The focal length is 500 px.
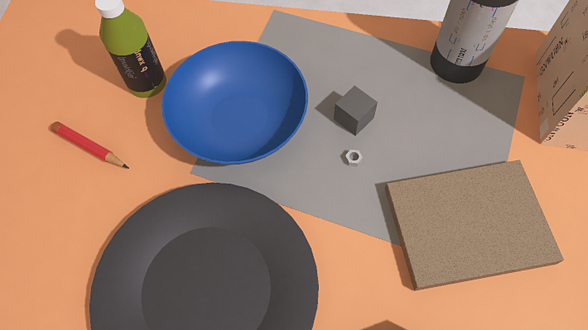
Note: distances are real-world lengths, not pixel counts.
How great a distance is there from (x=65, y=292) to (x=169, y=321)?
5.25 inches

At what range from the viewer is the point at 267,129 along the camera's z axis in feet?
2.21

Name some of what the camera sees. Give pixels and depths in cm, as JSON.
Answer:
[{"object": "nut", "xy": [356, 155], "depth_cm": 65.5}, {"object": "box", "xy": [470, 225], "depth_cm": 59.3}, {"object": "bottle", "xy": [130, 46], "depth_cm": 61.1}, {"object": "bowl", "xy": [234, 102], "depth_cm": 69.5}]

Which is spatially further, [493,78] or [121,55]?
[493,78]

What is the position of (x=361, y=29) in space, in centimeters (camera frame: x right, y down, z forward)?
(10.3, -20.8, 75.5)

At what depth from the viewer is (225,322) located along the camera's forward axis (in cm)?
56.4

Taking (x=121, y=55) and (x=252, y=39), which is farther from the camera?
(x=252, y=39)

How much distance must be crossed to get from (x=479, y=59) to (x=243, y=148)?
0.34 meters

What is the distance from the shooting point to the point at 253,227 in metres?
0.61

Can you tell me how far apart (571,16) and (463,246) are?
32.1cm

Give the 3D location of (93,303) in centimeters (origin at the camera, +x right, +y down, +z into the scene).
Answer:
(-22.8, 15.9, 56.6)

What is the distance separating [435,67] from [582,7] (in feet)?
0.62

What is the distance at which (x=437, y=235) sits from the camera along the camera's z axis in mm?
588

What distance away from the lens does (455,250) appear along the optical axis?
1.902 feet

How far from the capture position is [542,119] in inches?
26.29

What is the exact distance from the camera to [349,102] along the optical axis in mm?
650

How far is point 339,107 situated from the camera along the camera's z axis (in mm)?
647
